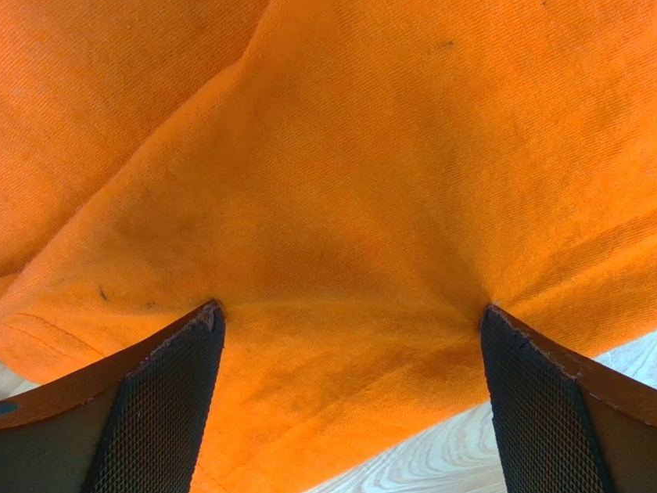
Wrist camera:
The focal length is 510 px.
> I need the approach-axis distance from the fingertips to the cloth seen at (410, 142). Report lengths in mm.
14 mm
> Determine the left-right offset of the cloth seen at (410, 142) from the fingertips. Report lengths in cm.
Right by 1.4 cm
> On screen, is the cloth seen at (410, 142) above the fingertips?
Yes
